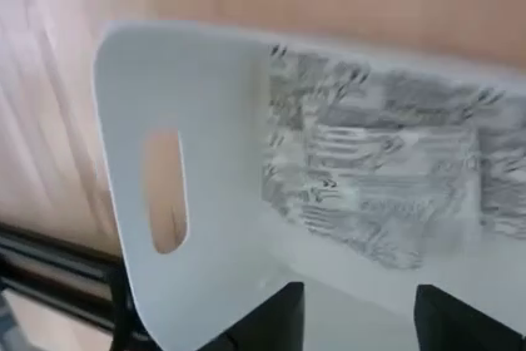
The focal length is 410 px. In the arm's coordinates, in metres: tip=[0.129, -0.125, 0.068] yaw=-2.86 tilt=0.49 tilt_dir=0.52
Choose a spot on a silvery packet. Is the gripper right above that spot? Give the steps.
Silvery packet: at (387, 164)
Spot straight below the gripper: (431, 201)
Offset right in the picture ≈ -0.020 m
Offset up in the picture ≈ 0.013 m
Picture right, in the arm's axes = (cos(yaw), sin(yaw)) = (cos(-2.86), sin(-2.86)) = (-0.961, -0.278)
Picture up, in the arm's axes = (-sin(yaw), cos(yaw)) = (0.278, -0.961)
Move = offset right · picture right + offset up · picture up = -0.020 · (-0.961, -0.278) + 0.013 · (0.278, -0.961) = (0.023, -0.007) m
New position = tip + move = (0.129, -0.125) + (0.023, -0.007) = (0.152, -0.132) m
Distance to move = √(0.023² + (-0.007)²) = 0.024 m
Lined up (within 0.02 m)? 0.024 ≥ 0.02, so no
